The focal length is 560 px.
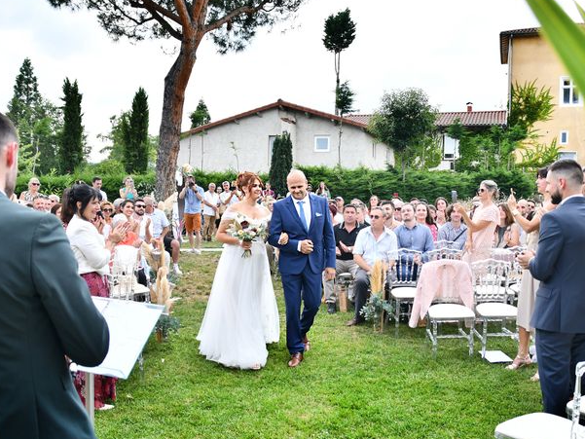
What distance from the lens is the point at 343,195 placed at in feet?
84.9

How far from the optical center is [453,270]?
727 centimetres

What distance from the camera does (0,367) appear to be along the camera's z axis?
170cm

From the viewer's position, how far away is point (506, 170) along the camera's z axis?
2485 centimetres

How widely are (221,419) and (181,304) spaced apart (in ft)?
16.1

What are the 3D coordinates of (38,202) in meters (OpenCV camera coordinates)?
(-4.15, -0.27, 9.08)

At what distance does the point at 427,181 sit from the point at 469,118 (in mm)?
18025

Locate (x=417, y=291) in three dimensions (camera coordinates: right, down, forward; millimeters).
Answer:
(1631, 943, 7312)

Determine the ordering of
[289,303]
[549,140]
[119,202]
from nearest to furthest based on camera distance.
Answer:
[289,303] → [119,202] → [549,140]

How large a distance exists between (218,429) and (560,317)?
2.88 meters

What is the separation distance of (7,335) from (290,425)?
3.54 m

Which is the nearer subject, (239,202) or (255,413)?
(255,413)

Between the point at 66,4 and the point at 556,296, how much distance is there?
1435 centimetres

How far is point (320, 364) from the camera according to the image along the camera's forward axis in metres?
6.41

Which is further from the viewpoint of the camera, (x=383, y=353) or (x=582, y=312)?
(x=383, y=353)

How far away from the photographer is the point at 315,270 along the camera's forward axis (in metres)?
6.42

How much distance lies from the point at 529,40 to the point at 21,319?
35.2 m

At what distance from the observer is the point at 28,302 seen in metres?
1.71

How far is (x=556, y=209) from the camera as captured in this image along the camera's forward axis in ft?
13.1

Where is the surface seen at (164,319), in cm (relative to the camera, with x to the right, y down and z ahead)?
(-163, 128, 710)

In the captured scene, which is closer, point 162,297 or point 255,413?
point 255,413

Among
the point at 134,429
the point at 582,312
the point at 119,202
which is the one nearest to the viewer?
the point at 582,312

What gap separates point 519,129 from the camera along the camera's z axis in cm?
2919
